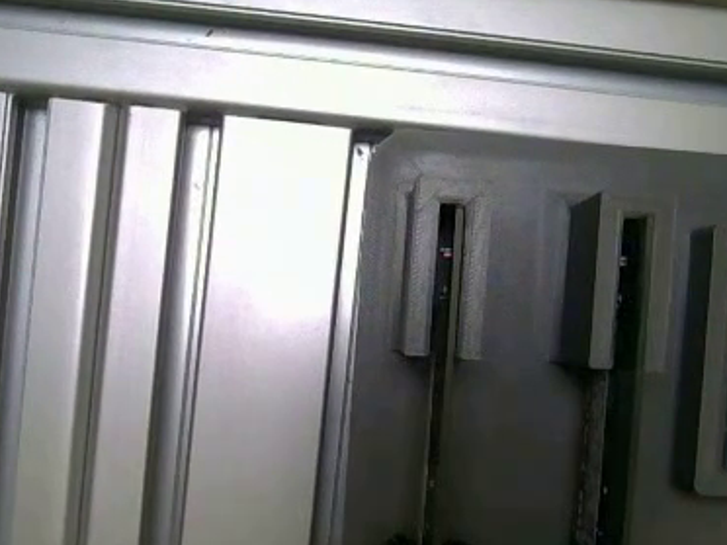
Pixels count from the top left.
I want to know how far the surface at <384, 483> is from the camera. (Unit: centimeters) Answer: 16.5 cm.
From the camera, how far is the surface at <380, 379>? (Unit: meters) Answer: 0.167 m.
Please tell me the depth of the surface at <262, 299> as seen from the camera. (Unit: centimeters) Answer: 17.8 cm.
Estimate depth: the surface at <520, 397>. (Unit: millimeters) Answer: 167 mm.
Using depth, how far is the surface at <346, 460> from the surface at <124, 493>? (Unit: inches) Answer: 2.1 in.
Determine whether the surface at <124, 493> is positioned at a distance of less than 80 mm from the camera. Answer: No.
